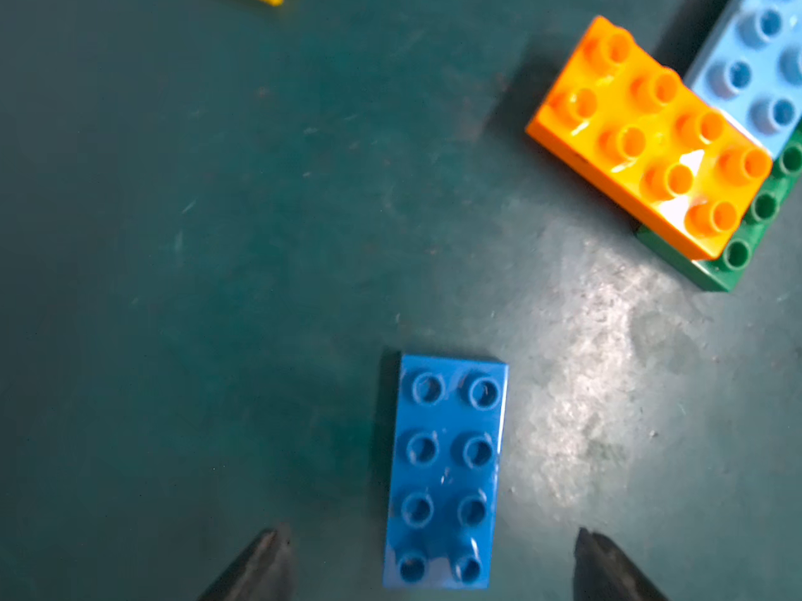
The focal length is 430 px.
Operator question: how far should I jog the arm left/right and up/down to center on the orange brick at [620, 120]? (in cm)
5.0 centimeters to the right, 8.2 centimeters up

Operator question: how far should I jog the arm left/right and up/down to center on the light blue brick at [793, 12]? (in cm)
10.1 centimeters to the right, 10.7 centimeters up

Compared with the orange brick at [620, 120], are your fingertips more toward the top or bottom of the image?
Bottom

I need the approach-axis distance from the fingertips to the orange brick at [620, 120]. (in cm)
About 6.4 centimeters

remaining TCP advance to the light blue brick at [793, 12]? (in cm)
About 8.2 centimeters

